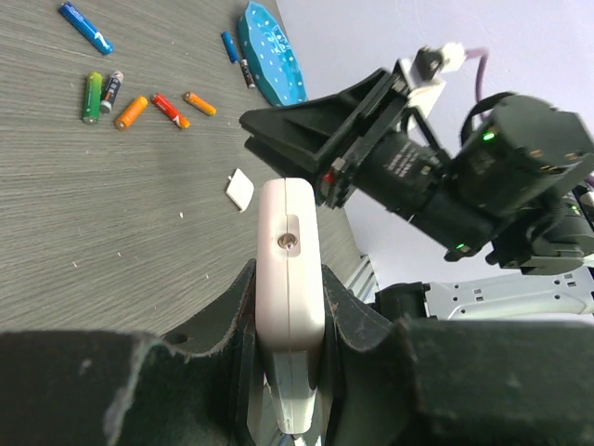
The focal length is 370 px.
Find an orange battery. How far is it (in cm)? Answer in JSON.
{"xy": [135, 109], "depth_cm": 30.7}
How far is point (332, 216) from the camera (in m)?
0.730
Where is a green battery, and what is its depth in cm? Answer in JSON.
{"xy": [94, 79], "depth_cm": 27.6}
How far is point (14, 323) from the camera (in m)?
0.193
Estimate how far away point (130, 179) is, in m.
0.293
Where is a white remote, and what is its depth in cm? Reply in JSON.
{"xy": [290, 290], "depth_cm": 8.6}
